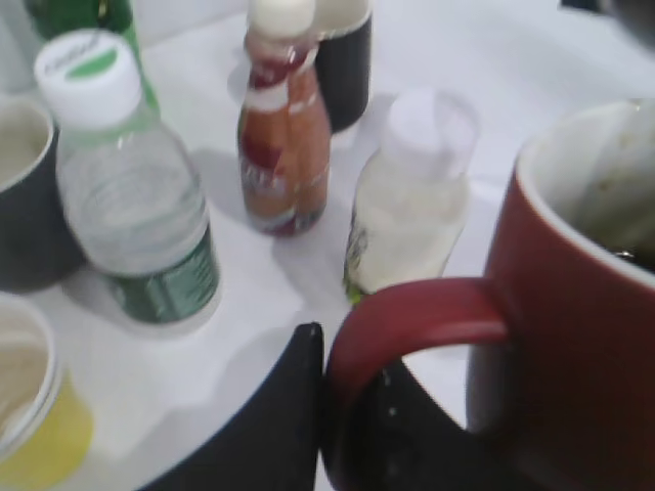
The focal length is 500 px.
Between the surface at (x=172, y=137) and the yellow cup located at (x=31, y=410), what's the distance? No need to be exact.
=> Around 12 centimetres.
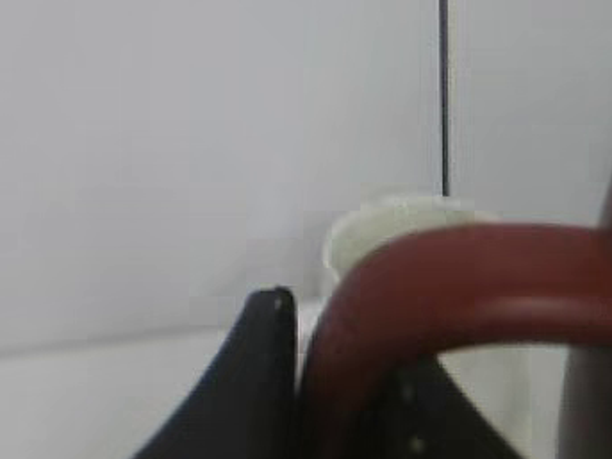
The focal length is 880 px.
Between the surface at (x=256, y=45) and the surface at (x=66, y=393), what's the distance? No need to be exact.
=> Around 20 centimetres.
